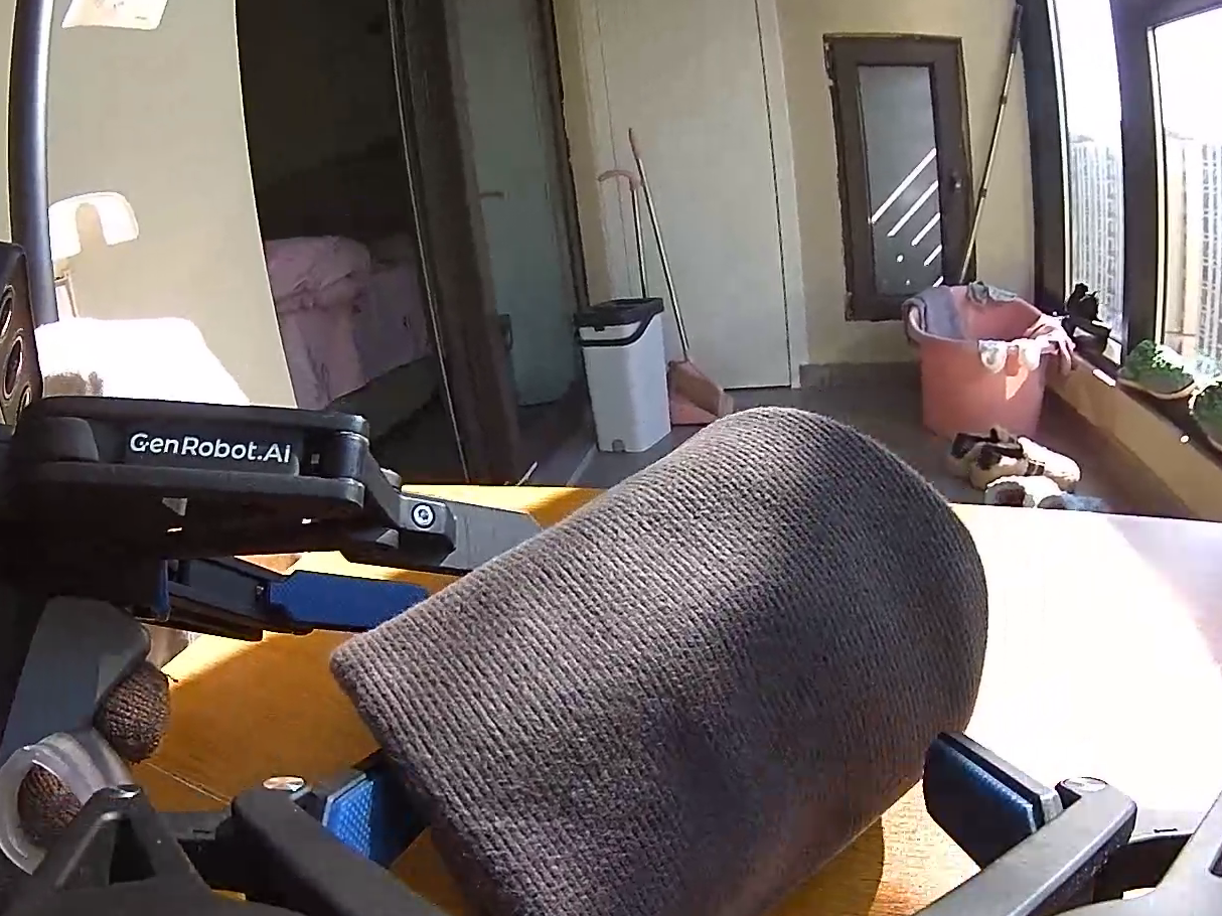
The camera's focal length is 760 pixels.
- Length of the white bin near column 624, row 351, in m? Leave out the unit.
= 0.4
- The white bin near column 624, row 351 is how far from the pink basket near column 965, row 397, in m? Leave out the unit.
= 0.9
